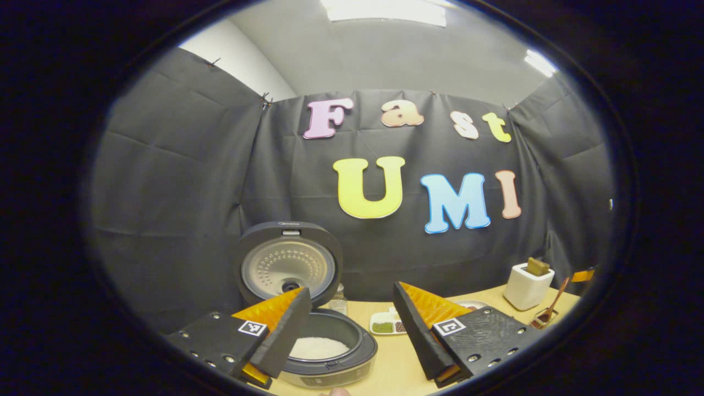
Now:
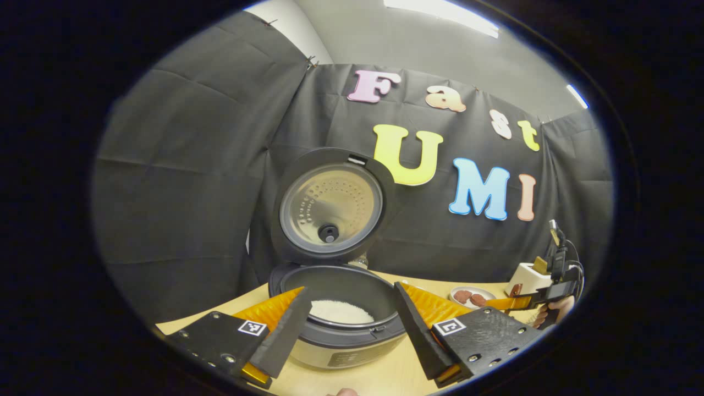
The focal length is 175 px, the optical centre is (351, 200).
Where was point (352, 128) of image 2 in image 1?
[312, 170]
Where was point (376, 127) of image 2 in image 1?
[335, 164]
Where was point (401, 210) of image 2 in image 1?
[378, 242]
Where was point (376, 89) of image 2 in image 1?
[330, 121]
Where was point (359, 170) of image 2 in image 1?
[297, 238]
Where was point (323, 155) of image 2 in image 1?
[263, 233]
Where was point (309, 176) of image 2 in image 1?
[256, 251]
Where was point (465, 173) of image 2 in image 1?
[435, 190]
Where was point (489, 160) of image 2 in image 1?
[459, 168]
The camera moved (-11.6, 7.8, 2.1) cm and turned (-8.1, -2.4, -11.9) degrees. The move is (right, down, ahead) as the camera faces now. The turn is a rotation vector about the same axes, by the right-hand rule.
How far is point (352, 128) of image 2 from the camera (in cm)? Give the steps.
Match in image 1: (312, 170)
Lens distortion: too large to triangulate
Estimated depth ~ 83.9 cm
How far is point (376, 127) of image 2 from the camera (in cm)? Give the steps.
Match in image 1: (335, 164)
Lens distortion: too large to triangulate
Estimated depth ~ 82.6 cm
